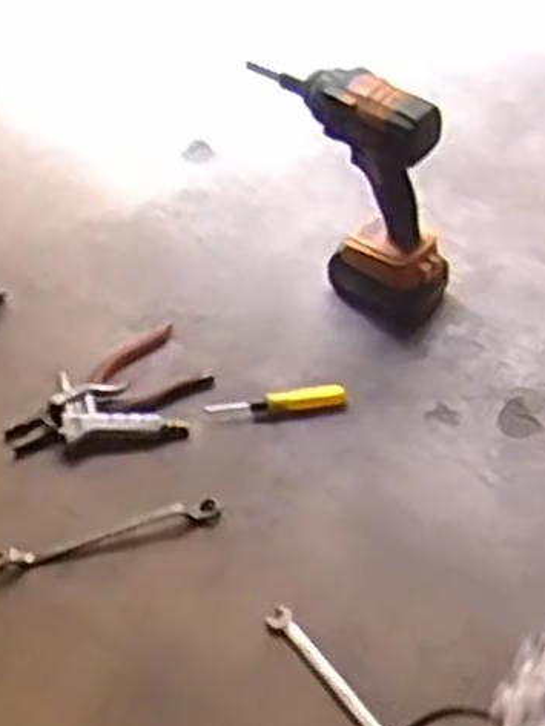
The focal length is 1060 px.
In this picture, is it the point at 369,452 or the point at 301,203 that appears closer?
the point at 369,452

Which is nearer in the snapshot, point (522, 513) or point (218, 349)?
point (522, 513)

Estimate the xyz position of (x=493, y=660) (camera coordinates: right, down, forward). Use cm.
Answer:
(17.1, 22.8, 82.6)

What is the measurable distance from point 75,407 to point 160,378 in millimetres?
88

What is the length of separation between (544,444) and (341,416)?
0.624 feet

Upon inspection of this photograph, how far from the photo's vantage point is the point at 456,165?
1.29m

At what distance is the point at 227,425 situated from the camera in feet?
3.32

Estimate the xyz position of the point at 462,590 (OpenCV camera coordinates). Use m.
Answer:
(0.157, 0.185, 0.877)

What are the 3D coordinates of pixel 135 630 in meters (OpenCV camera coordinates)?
(-0.109, 0.213, 0.876)

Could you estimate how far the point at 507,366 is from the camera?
1046mm

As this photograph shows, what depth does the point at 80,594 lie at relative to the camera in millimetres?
899

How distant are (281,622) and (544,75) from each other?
858 millimetres

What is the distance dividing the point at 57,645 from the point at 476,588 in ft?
1.12

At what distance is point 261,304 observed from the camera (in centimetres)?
112.5

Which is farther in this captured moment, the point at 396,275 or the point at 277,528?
the point at 396,275

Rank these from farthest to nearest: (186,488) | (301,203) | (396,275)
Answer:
(301,203) → (396,275) → (186,488)

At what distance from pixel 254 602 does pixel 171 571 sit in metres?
0.08

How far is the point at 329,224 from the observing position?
1200 mm

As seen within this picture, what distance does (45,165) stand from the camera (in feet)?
4.42

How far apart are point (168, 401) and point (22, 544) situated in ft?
0.60

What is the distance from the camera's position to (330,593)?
2.894ft

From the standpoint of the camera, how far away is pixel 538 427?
99.4cm

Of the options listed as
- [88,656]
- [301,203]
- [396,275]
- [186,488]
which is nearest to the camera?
[88,656]
